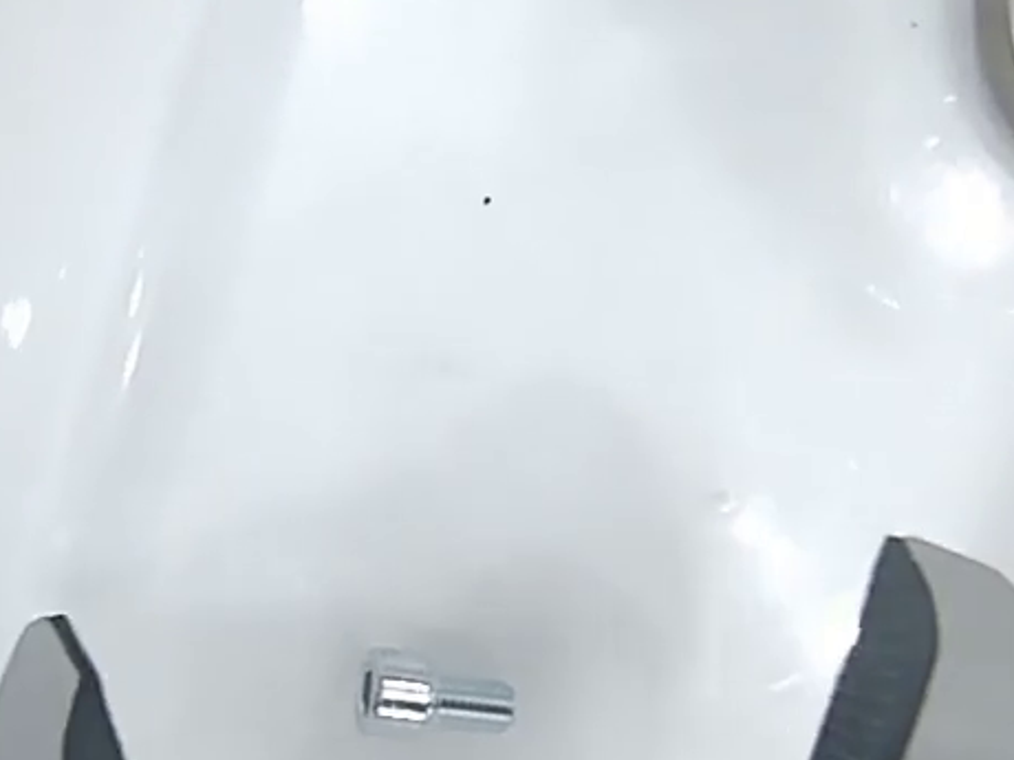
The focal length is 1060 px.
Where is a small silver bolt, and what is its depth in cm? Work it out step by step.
Position in the image: (400, 690)
Endpoints: (358, 690), (514, 690)
Span in pixels = 514 − 358 = 156 px
True span ≈ 2.4 cm
Distance from the camera = focal length × true span / span in pixels = 1060 × 2.4 / 156 = 16.3 cm
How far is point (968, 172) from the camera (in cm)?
15.5
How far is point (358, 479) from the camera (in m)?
0.156
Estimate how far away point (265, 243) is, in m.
0.148
